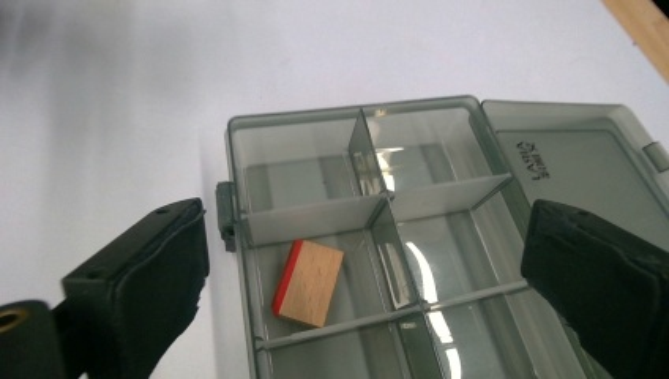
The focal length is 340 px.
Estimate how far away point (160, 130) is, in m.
0.197
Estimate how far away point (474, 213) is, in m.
0.196
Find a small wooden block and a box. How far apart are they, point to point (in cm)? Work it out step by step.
Small wooden block: at (311, 283), depth ≈ 15.4 cm
Box: at (237, 158), depth ≈ 15.1 cm
Difference across the image ≈ 6.4 cm
Depth difference = 15.4 - 15.1 = 0.3 cm
Straight-line distance = sqrt(difference across the image^2 + depth difference^2) = sqrt(6.4^2 + 0.3^2) = 6.4 cm
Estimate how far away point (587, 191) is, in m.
0.206
